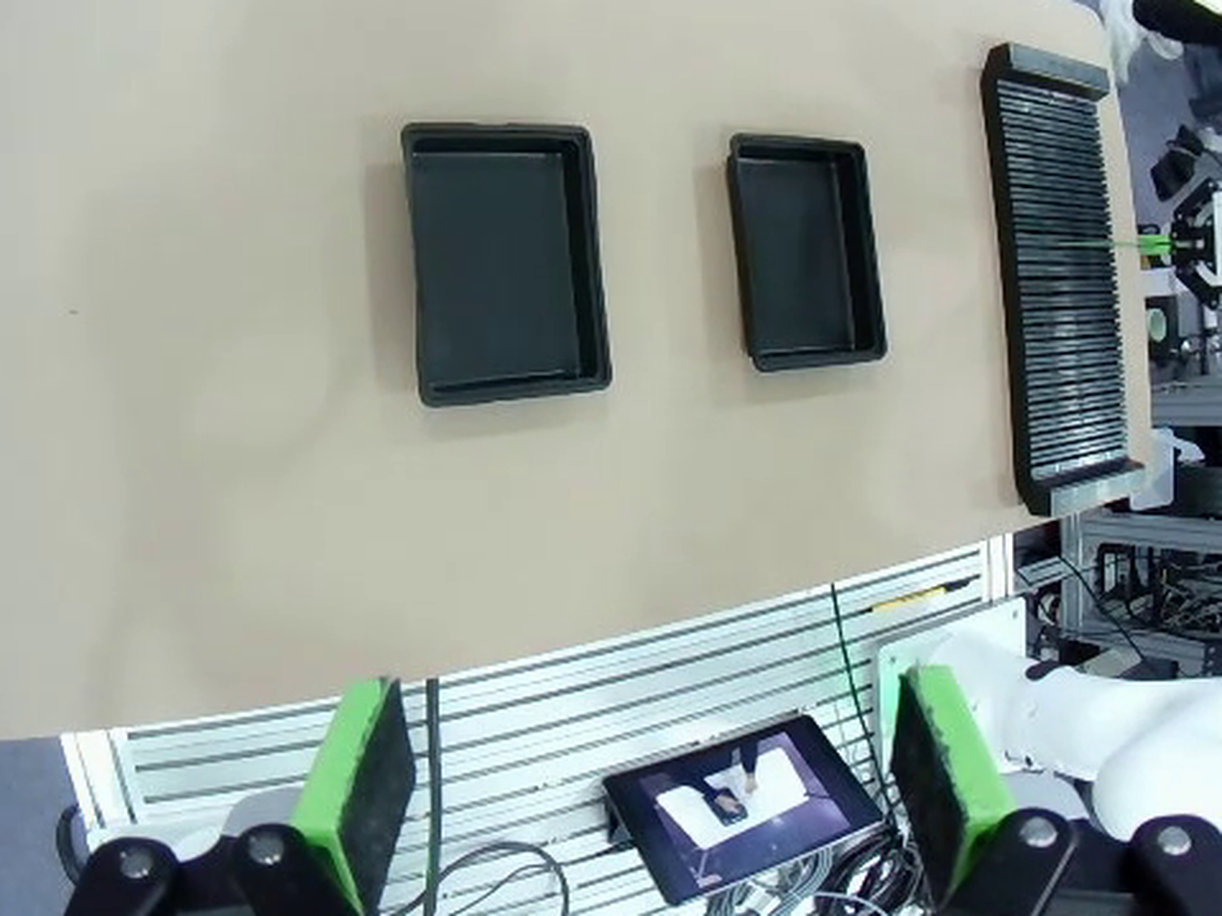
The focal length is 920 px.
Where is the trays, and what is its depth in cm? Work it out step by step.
Pixel: (503, 261)
Endpoints: (415, 266), (598, 251)
Apparent size = sqrt((598 - 415)^2 + (266 - 251)^2) = 184 px
Physical size: about 13.0 cm
Distance = focal length * physical size / apparent size = 920 * 13.0 / 184 = 65.0 cm
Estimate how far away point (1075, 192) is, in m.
0.91
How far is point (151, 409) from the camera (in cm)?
53.4
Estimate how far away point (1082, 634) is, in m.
2.15
